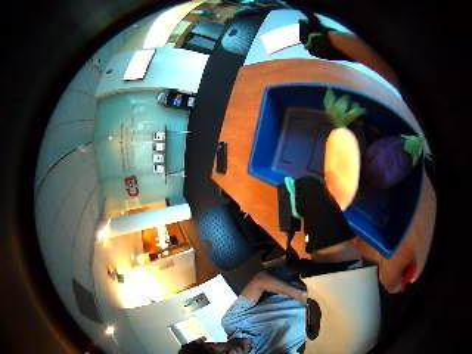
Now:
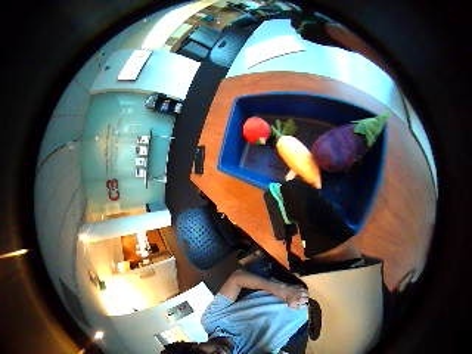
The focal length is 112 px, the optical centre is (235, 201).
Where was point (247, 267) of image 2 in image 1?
[270, 270]
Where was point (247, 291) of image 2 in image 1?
[268, 294]
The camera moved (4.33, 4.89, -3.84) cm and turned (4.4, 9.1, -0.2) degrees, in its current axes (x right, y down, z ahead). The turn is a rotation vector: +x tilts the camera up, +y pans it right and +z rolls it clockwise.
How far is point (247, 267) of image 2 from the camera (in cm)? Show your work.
In image 1: (270, 270)
Lens distortion: too large to triangulate
Depth: about 57.3 cm
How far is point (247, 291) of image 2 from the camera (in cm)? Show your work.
In image 1: (268, 294)
Lens distortion: too large to triangulate
Depth: about 52.7 cm
